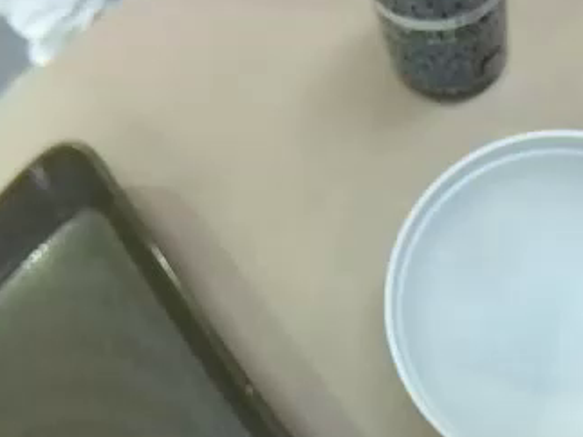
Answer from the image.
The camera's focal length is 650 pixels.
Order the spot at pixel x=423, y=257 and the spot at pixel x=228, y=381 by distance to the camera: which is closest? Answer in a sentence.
Looking at the spot at pixel x=423, y=257 and the spot at pixel x=228, y=381, the camera sits closer to the spot at pixel x=423, y=257.
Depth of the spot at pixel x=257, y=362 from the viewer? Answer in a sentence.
The estimated depth of the spot at pixel x=257, y=362 from the camera is 25.6 cm.
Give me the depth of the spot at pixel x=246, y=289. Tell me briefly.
The depth of the spot at pixel x=246, y=289 is 26.7 cm.
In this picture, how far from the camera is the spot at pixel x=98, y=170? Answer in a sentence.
The picture puts the spot at pixel x=98, y=170 at a depth of 27.6 cm.
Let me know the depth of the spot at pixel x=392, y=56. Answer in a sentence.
From the lens, the spot at pixel x=392, y=56 is about 25.7 cm away.
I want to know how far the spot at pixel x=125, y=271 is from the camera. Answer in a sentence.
The distance from the camera to the spot at pixel x=125, y=271 is 28.5 cm.
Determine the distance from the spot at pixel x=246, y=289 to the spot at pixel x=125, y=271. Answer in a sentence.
The straight-line distance between the spot at pixel x=246, y=289 and the spot at pixel x=125, y=271 is 5.9 cm.
